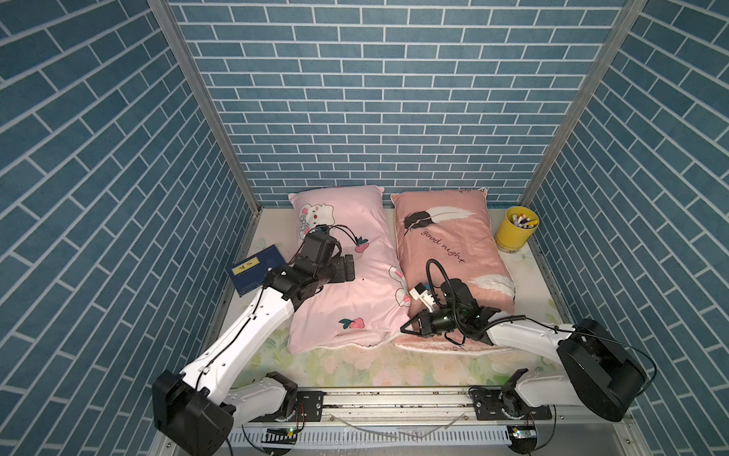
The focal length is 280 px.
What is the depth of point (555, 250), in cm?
104.8
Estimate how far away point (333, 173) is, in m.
1.136
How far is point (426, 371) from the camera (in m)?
0.817
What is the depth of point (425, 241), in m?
1.016
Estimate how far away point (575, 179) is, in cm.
93.7
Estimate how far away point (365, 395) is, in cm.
78.3
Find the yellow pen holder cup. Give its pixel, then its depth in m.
(517, 225), 0.994 m
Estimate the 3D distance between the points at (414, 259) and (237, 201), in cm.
75.0
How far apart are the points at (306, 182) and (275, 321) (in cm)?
78.5
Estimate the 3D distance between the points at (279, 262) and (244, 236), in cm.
26.4
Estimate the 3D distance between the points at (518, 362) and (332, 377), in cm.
55.3
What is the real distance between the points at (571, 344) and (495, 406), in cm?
40.5
